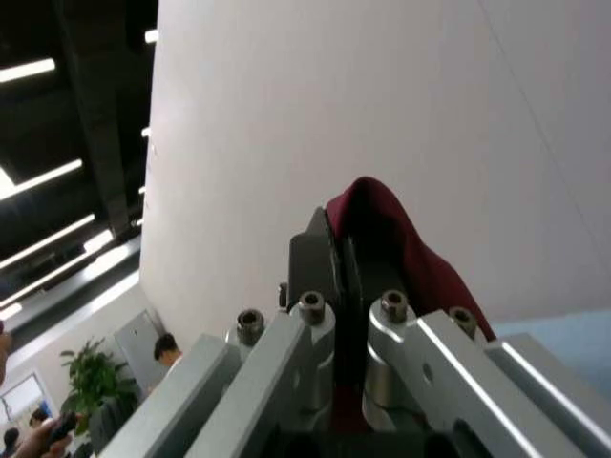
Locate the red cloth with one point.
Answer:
(401, 243)

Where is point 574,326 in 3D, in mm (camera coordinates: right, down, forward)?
(508, 136, 567)

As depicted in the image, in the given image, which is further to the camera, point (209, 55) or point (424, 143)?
point (209, 55)

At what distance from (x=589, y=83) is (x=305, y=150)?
2.346 ft

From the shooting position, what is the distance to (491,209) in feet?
2.19

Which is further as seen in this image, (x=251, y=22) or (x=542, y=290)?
(x=251, y=22)

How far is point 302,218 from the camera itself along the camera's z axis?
1.21 m

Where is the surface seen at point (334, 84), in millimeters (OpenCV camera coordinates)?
(89, -303, 854)

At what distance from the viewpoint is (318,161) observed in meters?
1.02

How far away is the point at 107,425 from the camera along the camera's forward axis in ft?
8.15

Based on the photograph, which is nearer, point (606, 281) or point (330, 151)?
point (606, 281)

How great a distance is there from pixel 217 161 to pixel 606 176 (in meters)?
1.44

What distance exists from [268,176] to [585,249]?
39.21 inches

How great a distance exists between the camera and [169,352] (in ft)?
9.78

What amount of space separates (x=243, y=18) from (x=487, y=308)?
0.98 metres

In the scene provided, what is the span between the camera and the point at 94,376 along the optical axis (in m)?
4.30

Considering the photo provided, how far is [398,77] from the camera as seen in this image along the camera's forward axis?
71.1cm

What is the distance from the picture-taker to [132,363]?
14.763ft
